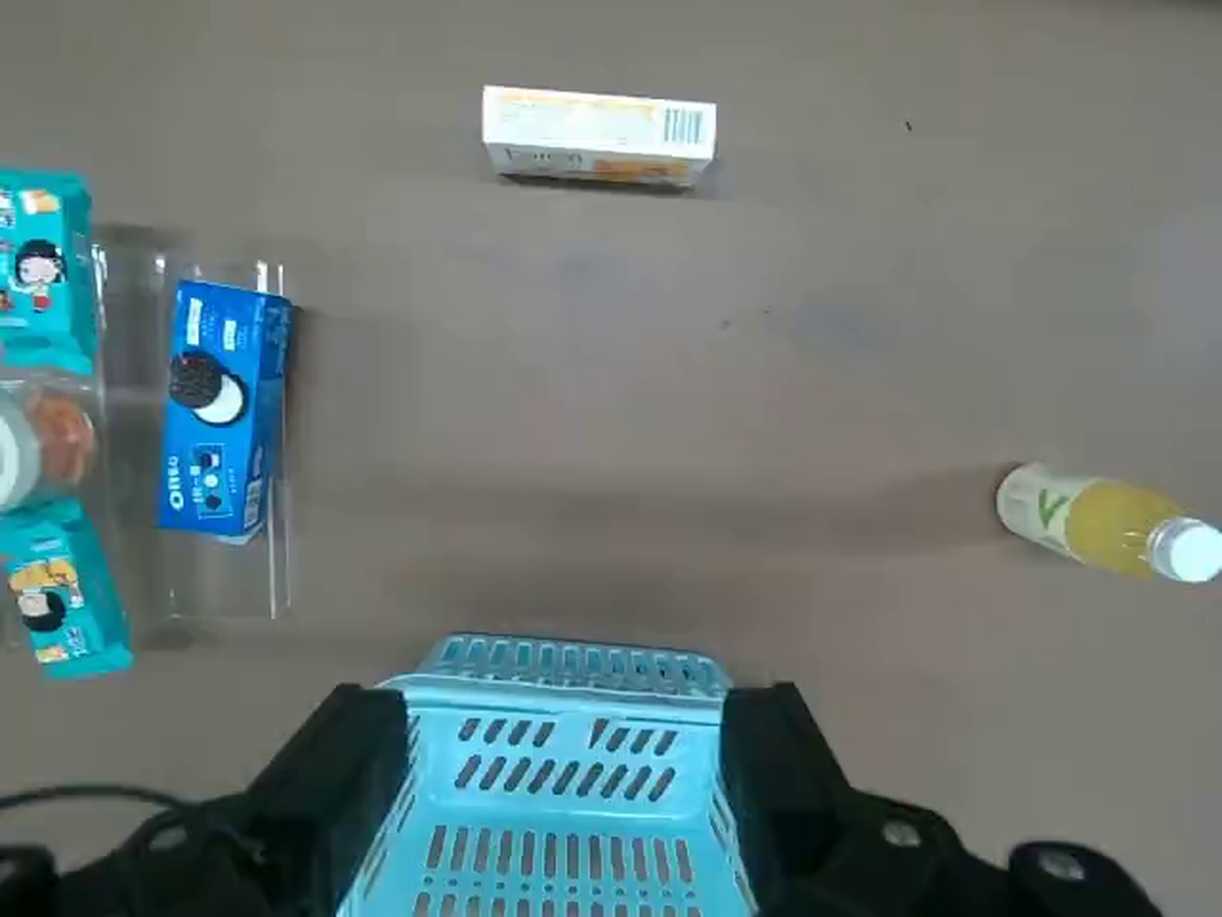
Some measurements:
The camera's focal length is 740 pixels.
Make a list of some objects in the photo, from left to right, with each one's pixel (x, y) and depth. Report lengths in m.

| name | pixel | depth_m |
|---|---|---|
| clear jar white lid | [20, 446] | 0.428 |
| teal snack packet | [48, 319] | 0.460 |
| teal snack packet | [56, 570] | 0.483 |
| clear plastic tray | [170, 583] | 0.614 |
| blue Oreo cookie box | [222, 430] | 0.517 |
| white small box | [527, 132] | 0.493 |
| yellow drink bottle | [1129, 530] | 0.477 |

